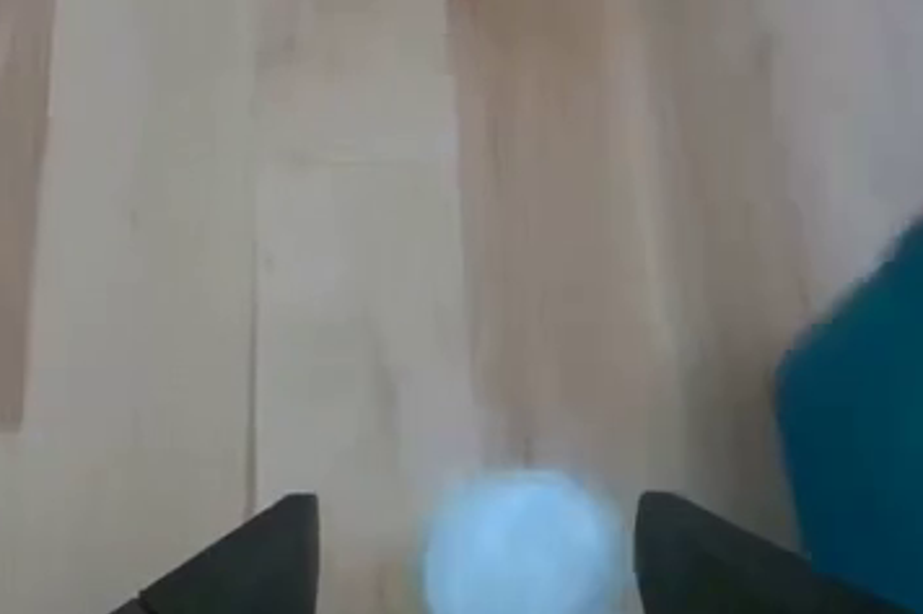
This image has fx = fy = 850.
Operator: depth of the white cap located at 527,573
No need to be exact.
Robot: 4 in
